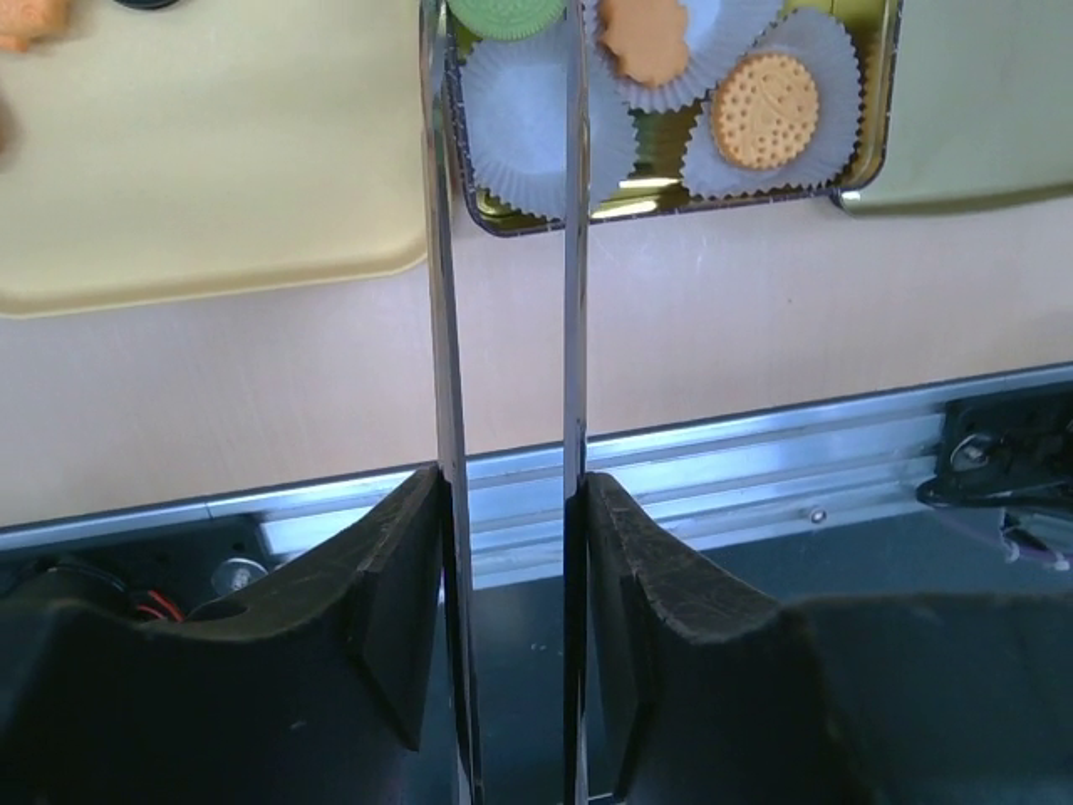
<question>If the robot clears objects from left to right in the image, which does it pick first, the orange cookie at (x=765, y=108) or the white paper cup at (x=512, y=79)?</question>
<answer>the white paper cup</answer>
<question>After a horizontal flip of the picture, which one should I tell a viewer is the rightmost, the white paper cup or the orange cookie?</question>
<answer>the white paper cup</answer>
